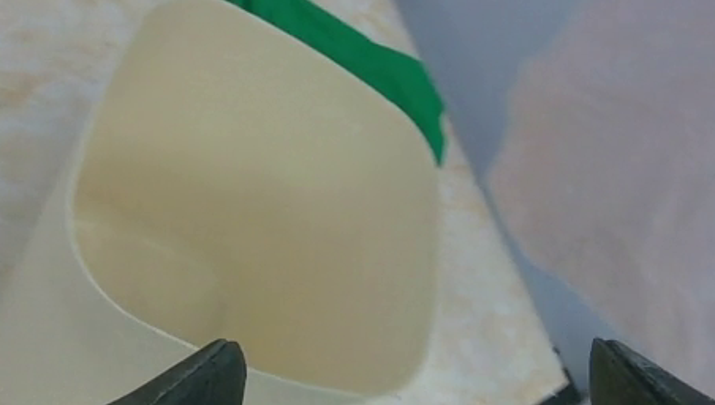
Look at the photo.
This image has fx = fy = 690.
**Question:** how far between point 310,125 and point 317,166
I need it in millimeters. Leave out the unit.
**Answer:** 35

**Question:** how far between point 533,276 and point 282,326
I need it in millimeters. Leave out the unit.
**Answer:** 468

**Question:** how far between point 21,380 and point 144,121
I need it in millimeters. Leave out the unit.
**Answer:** 187

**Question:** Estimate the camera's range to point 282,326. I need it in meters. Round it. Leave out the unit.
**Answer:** 0.55

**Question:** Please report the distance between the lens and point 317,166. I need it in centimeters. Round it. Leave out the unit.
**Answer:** 49

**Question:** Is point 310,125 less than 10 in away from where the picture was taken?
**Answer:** No

